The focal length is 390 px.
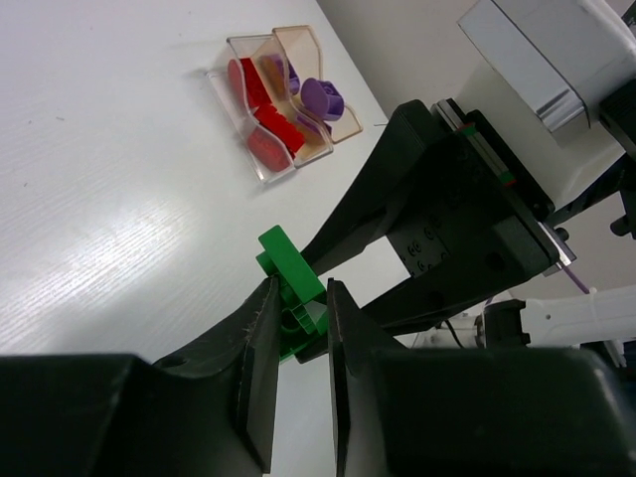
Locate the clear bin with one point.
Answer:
[224,94]

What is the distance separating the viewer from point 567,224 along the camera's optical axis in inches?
28.69

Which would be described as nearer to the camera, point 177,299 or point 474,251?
point 474,251

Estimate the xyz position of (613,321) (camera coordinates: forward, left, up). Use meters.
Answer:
(0.436, -0.330, -0.093)

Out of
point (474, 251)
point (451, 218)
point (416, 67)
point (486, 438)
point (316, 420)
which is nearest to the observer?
point (486, 438)

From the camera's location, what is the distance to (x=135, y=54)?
409 mm

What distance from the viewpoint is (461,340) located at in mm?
590

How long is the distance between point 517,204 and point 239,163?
1.236 ft

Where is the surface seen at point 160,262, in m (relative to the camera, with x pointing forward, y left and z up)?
(0.370, 0.154, -0.023)

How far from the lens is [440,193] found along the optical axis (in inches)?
6.72

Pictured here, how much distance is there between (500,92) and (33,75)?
38.4cm

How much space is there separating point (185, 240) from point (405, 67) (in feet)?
1.784

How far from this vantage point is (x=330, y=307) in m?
0.118

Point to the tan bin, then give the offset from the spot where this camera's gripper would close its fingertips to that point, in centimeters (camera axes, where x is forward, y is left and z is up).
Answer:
[348, 123], offset (39.3, -4.4, 17.9)

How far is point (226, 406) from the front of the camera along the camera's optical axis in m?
0.069

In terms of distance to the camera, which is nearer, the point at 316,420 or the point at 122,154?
the point at 122,154

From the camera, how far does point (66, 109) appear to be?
1.143ft

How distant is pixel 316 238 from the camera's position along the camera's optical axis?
0.638ft

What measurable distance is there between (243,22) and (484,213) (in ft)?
1.677
